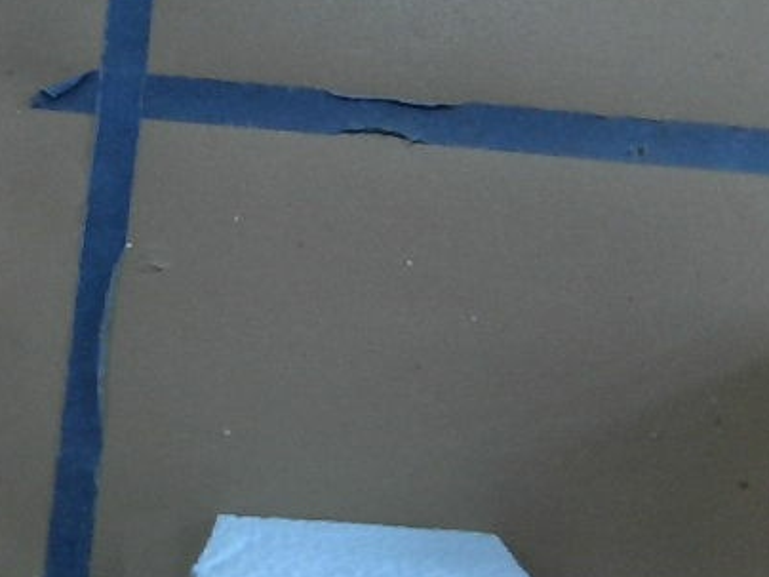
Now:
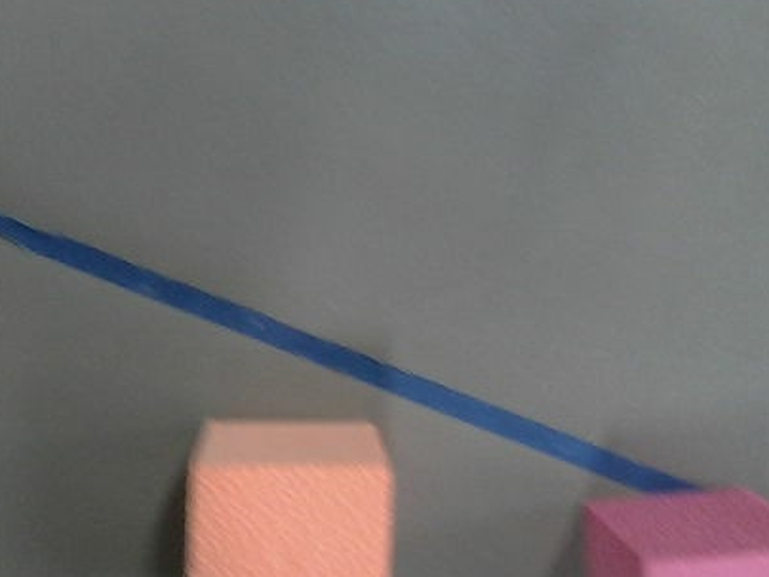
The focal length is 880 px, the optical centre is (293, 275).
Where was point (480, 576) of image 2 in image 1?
out of view
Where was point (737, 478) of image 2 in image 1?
out of view
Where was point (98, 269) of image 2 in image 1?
[547, 138]
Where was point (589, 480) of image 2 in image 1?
out of view
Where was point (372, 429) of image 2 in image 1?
out of view
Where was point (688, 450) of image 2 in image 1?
out of view
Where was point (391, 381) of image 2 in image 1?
out of view
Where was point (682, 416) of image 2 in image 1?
out of view
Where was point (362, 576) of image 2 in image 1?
out of view
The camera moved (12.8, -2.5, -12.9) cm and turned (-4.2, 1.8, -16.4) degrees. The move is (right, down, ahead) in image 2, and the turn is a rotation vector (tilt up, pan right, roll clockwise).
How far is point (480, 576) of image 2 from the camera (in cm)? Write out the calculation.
Same point in image 1: out of view, so can't triangulate
Estimated depth: about 32.4 cm
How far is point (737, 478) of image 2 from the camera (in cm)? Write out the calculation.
Same point in image 1: out of view, so can't triangulate
Estimated depth: about 32.3 cm
